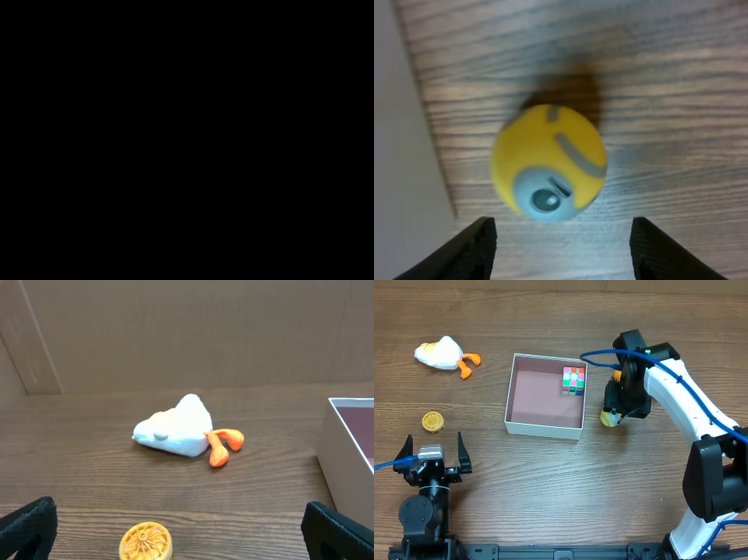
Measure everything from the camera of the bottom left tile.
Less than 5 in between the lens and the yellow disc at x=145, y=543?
No

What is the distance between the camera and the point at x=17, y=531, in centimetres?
Looks like 7.1 cm.

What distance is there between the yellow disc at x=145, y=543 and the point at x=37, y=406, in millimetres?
Best guess: 518 mm.

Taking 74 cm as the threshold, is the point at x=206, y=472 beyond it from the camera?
No

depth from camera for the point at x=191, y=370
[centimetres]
It's roughly 60.1 cm from the lens.

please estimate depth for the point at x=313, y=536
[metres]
0.089 m or so.

